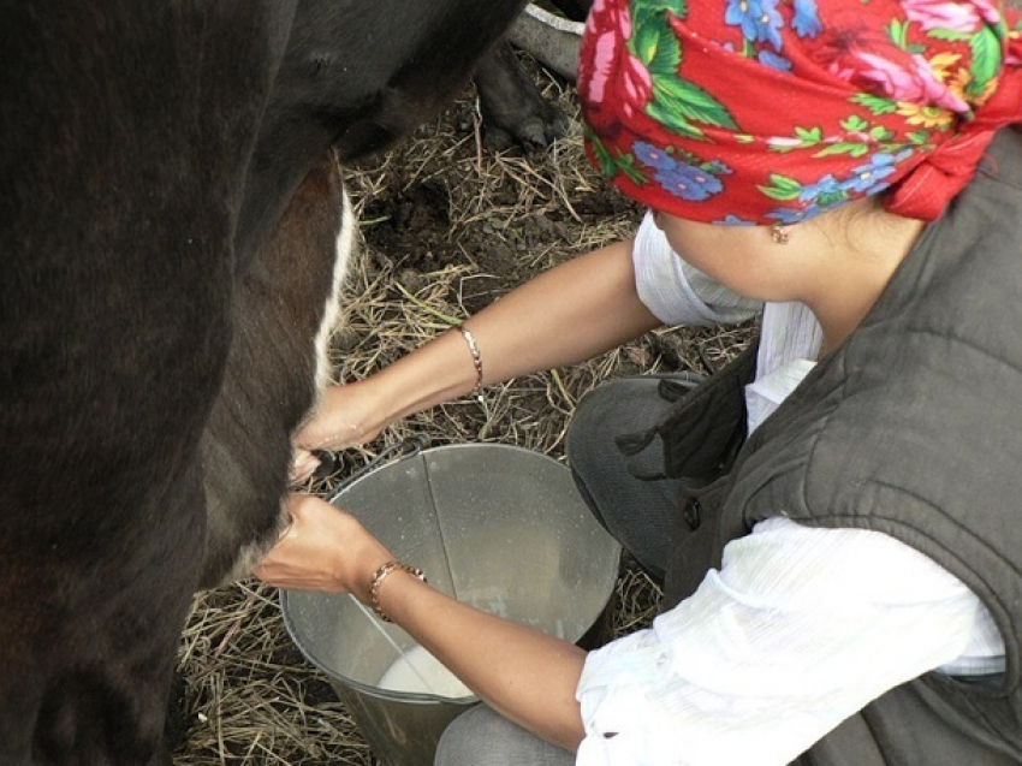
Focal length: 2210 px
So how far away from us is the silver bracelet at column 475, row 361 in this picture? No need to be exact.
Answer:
1.7 m
